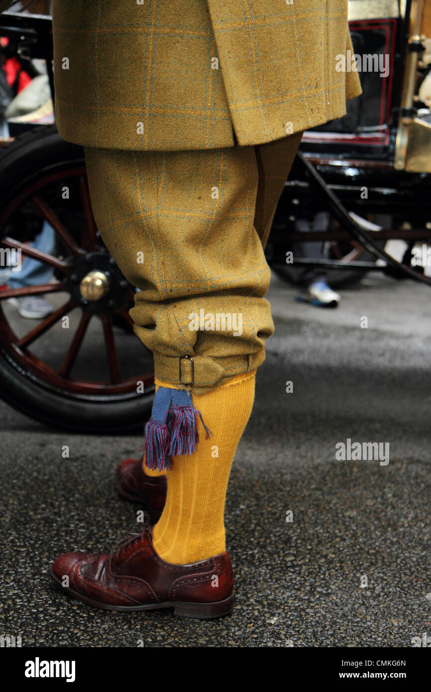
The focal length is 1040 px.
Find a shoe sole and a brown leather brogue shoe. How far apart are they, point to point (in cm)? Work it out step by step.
Shoe sole: pixel (175, 605), depth ≈ 169.0 cm
Brown leather brogue shoe: pixel (147, 580), depth ≈ 168.9 cm
Offset across the image ≈ 6.2 cm
Depth offset = 169.0 − 168.9 = 0.1 cm
Straight-line distance = √(offset across the image² + depth offset²) = √(6.2² + 0.1²) = 6.2 cm
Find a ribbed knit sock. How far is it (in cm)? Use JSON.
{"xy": [204, 476], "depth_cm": 162.0}
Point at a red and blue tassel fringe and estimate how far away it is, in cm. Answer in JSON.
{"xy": [171, 427], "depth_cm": 158.0}
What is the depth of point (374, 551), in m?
1.905
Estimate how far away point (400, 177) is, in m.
2.491
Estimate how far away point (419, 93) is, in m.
2.433
